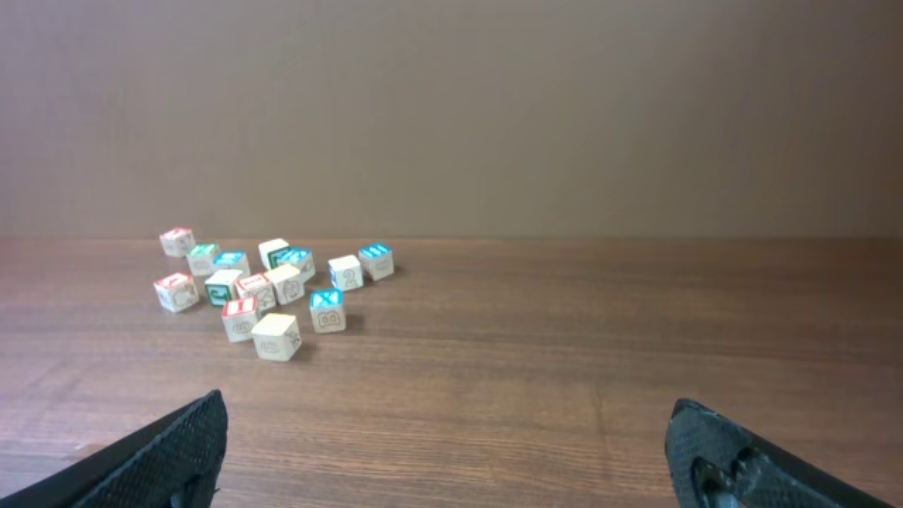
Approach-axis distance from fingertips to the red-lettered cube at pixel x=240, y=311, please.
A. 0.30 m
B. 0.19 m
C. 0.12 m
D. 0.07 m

A. 0.30 m

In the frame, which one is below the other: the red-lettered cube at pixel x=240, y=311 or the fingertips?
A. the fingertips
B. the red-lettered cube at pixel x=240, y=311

A. the fingertips

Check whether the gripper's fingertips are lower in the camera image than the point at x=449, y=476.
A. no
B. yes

A. no

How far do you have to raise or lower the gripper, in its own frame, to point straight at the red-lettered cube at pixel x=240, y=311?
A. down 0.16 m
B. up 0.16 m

A. down 0.16 m

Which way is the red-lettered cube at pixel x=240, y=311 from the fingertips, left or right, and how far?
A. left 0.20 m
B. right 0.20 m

A. left 0.20 m

